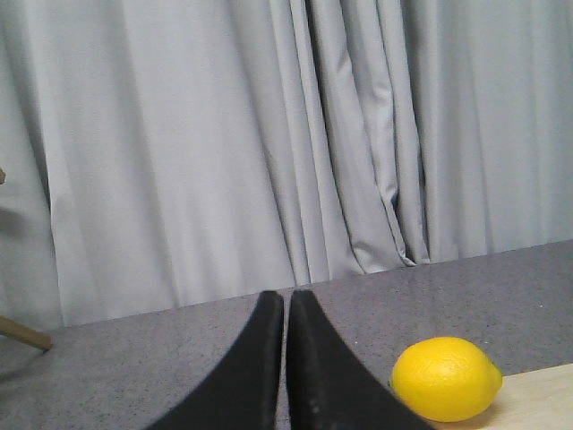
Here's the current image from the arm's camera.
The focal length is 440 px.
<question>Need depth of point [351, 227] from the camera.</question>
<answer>74.2 cm</answer>
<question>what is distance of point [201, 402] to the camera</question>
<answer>6.7 cm</answer>
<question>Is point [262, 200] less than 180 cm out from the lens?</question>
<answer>yes</answer>
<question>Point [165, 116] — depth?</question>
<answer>70.1 cm</answer>
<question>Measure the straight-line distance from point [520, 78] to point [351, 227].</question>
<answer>36.9 cm</answer>
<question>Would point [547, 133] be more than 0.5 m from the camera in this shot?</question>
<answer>yes</answer>
